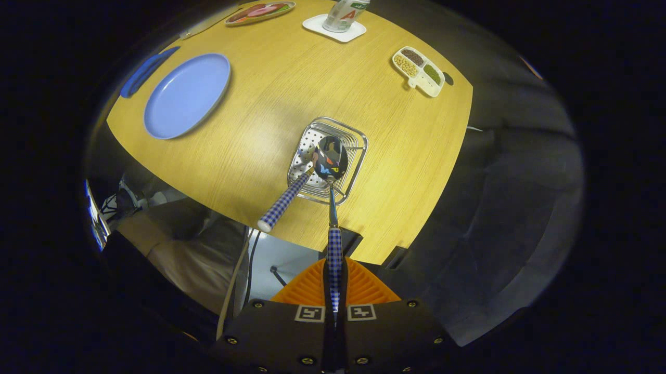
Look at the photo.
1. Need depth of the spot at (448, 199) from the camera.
It's 20.3 inches away.
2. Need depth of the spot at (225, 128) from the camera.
It's 8.4 inches away.
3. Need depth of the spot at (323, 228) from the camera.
It's 11.9 inches away.
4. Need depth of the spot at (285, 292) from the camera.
It's 3.3 inches away.
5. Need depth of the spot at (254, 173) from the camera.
It's 9.8 inches away.
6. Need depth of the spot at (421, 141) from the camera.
It's 12.2 inches away.
